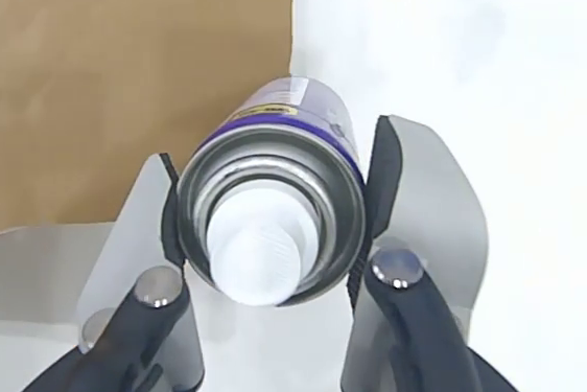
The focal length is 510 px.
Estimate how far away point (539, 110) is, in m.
0.292
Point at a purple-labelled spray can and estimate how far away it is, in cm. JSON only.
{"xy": [287, 133], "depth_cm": 10.1}
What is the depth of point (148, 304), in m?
0.087
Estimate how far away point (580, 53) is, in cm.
28.9
